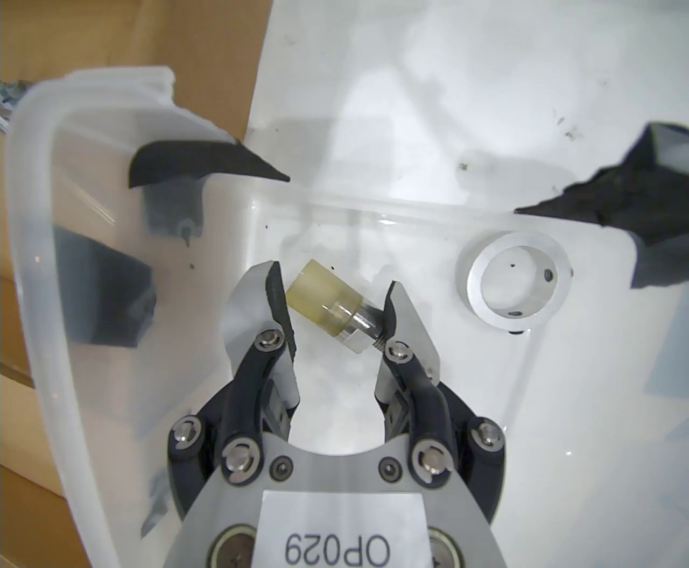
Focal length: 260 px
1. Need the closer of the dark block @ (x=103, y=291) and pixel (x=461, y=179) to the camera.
dark block @ (x=103, y=291)
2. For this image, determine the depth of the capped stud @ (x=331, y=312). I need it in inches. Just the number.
4.6
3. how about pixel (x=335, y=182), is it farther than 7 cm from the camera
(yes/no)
Yes.
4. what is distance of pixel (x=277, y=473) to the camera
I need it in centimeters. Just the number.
5.7
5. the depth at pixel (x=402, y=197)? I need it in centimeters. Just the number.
13.5
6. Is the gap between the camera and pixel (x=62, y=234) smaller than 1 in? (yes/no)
No.
